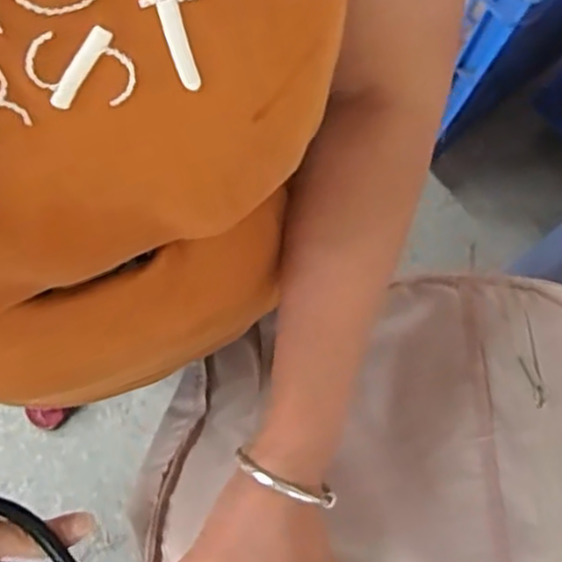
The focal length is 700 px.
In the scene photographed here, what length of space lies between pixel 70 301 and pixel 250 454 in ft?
0.433

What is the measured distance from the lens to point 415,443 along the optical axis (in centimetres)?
48.7

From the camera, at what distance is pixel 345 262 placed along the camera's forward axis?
37.3cm

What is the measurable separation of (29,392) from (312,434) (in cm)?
15.2

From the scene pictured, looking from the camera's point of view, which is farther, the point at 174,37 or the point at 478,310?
the point at 478,310

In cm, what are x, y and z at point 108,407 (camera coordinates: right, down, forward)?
(-29.8, 22.0, 121.1)

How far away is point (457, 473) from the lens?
47.2 cm

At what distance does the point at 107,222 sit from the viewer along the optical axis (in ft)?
0.888

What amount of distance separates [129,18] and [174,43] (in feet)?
0.051

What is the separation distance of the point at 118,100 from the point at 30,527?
0.271 m

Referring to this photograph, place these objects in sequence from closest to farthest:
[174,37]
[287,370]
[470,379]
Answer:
[174,37], [287,370], [470,379]

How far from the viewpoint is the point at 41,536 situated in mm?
393

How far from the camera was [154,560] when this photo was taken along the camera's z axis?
0.432 m

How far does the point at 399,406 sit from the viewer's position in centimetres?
50.3

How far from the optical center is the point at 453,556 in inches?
17.11

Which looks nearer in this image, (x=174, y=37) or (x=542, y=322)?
(x=174, y=37)

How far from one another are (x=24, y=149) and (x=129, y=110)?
0.124 ft

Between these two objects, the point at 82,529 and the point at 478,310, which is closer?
the point at 82,529

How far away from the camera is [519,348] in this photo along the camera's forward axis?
0.506 metres

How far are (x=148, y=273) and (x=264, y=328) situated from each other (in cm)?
22.1

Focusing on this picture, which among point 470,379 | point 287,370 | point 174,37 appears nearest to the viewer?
point 174,37

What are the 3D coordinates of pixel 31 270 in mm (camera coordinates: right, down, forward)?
(-97, -4, 274)

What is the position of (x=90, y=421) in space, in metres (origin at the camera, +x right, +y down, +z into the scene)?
(-0.327, 0.242, 1.206)
